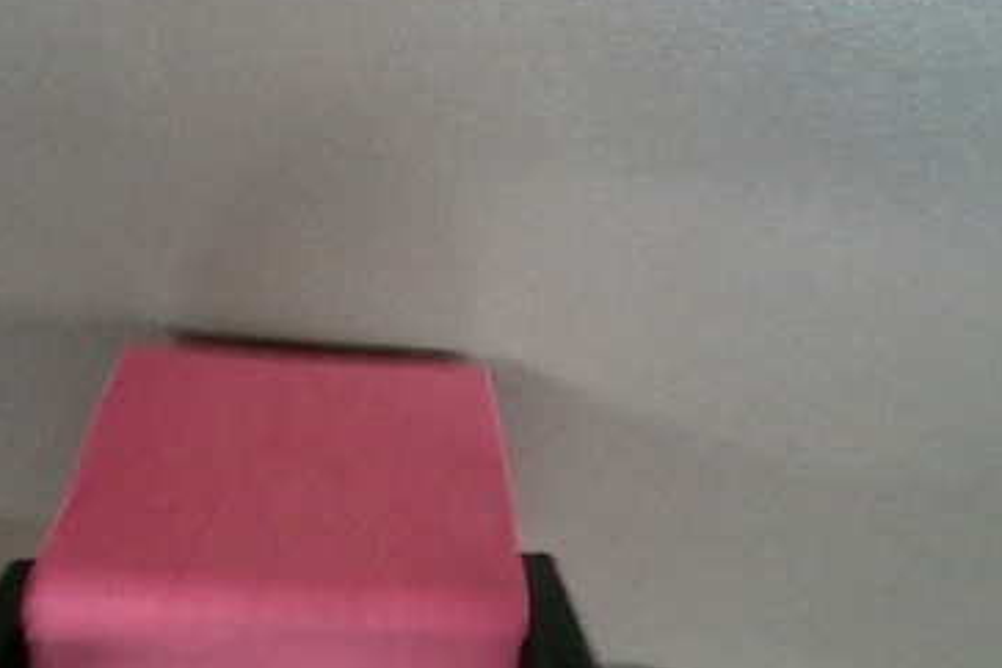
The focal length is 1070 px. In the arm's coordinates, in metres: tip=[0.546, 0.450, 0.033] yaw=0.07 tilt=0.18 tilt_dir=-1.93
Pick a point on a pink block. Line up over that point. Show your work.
Pink block: pixel (285, 564)
Where the gripper would land: (281, 597)
Offset right in the picture ~ 0.004 m
Offset up in the picture ~ 0.022 m
Picture right, in the arm's axes = (cos(yaw), sin(yaw)) = (cos(0.07), sin(0.07)) = (0.998, 0.070)
Picture up, in the arm's axes = (-sin(yaw), cos(yaw)) = (-0.070, 0.998)
Move = offset right * picture right + offset up * picture up = 0.004 * (0.998, 0.070) + 0.022 * (-0.070, 0.998) = (0.002, 0.022) m
Target = tip + move = (0.546, 0.450) + (0.002, 0.022) = (0.548, 0.472) m
Length of the move = sqrt(0.002**2 + 0.022**2) = 0.022 m
Lined up before the move (within 0.02 m)? 0.022 >= 0.02, so no
